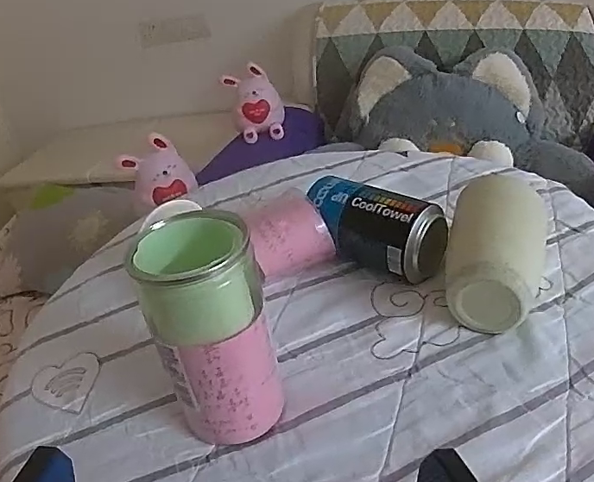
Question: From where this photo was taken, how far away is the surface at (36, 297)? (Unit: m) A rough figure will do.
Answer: 1.29 m.

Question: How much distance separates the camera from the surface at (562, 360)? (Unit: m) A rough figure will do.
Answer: 0.32 m.

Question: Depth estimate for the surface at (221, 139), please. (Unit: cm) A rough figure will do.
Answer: 146 cm.

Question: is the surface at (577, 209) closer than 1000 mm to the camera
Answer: Yes.

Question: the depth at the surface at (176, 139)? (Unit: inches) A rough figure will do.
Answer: 61 in.

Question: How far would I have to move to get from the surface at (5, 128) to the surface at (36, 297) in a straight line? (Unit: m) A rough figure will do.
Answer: 1.09 m.

